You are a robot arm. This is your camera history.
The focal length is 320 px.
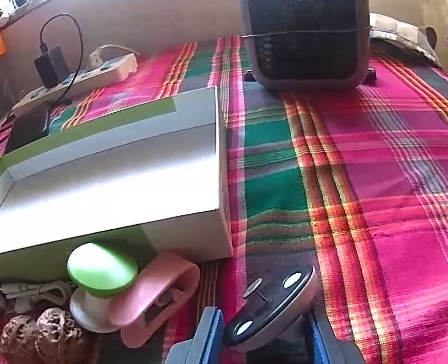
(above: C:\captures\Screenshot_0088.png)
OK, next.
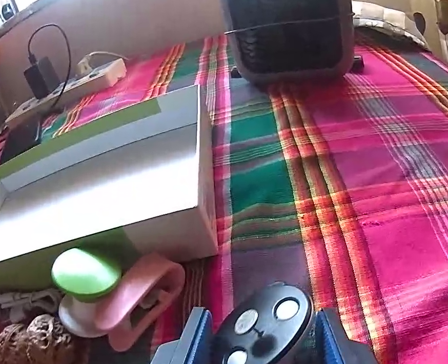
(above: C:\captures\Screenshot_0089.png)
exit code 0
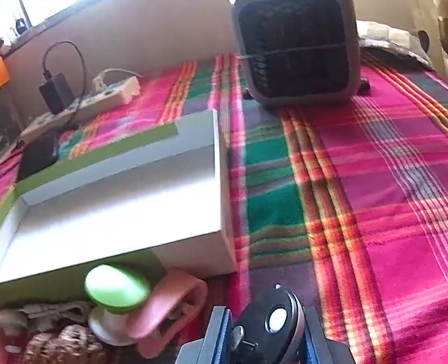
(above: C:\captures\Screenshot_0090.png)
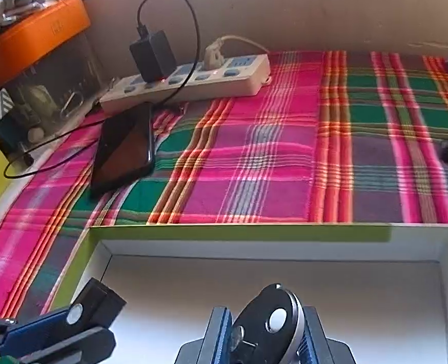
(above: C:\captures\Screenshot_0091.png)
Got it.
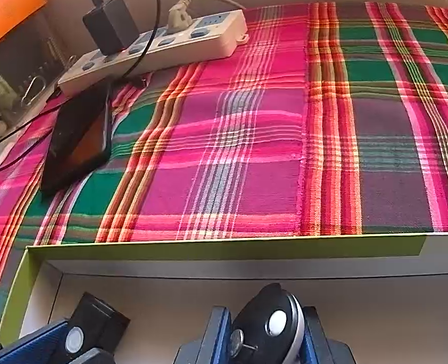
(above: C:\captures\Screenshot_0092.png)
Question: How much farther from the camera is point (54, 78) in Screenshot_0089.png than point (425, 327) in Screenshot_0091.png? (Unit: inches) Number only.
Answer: 15.0

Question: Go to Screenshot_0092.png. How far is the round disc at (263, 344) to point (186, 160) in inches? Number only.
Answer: 5.5

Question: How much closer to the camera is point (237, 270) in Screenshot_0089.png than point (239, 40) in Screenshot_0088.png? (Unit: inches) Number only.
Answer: 14.8

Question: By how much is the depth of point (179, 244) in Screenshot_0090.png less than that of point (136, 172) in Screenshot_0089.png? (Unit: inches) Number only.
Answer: 3.3

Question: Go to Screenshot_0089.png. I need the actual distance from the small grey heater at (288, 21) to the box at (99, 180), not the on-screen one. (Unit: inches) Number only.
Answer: 8.3

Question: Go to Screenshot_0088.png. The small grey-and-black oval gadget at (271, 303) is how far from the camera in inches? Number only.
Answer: 4.0

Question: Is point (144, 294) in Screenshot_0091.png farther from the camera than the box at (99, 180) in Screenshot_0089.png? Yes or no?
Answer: No

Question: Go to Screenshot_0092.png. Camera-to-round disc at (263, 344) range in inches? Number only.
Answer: 3.8

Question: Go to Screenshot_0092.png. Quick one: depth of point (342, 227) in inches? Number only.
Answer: 5.7

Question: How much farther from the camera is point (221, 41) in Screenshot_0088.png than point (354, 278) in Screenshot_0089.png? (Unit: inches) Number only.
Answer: 16.0

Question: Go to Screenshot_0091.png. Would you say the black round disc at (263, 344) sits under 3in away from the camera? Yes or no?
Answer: No

